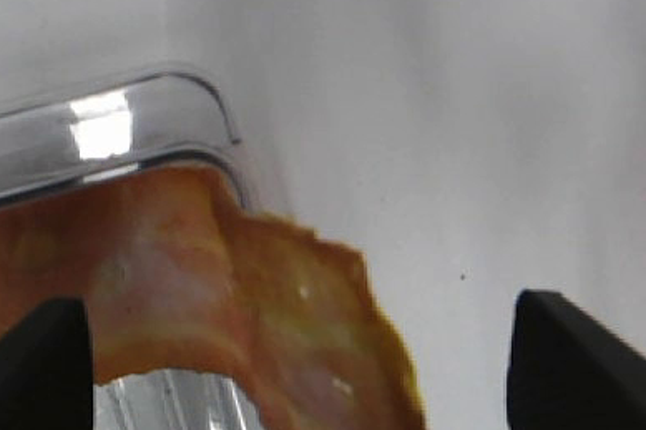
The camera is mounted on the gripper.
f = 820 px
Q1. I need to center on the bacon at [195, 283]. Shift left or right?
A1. Left

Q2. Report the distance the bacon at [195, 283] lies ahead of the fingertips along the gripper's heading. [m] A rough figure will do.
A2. 0.05m

